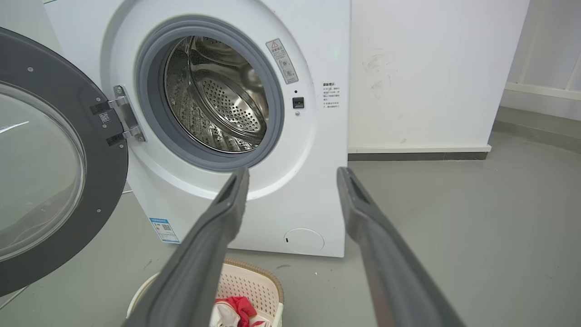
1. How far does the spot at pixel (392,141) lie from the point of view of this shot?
Somewhere near 42.0in.
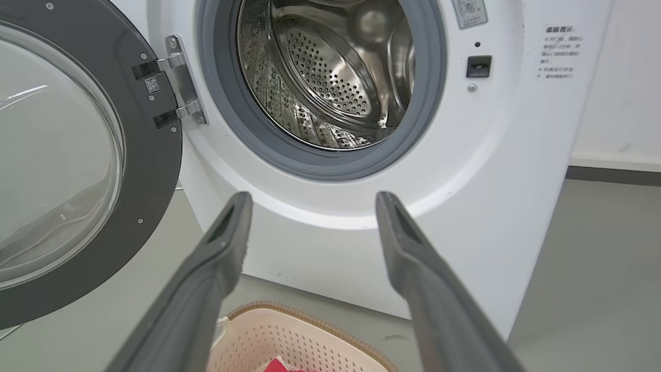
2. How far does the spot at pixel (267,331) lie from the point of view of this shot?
Somewhere near 21.1in.
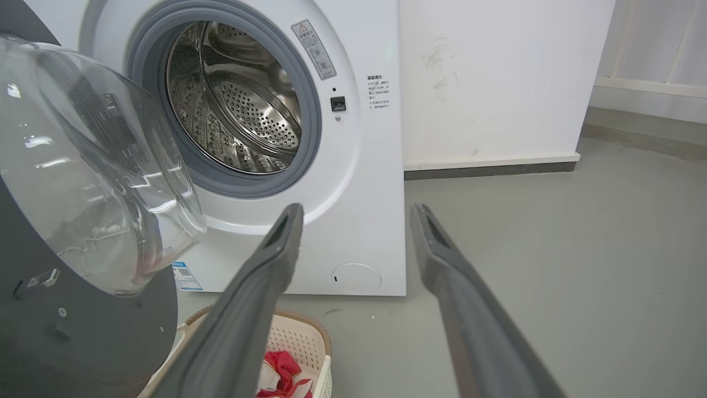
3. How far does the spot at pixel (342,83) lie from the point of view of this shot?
Somewhere near 16.2in.
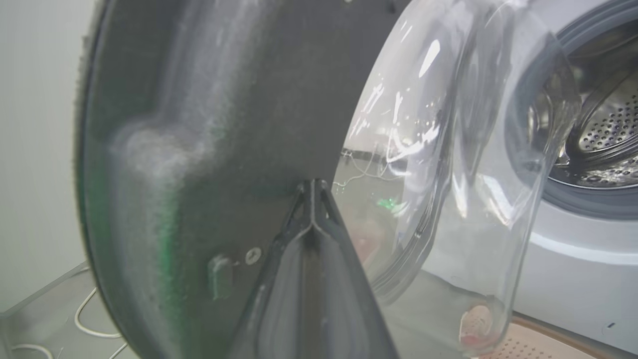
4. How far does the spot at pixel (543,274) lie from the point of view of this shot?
Somewhere near 18.9in.
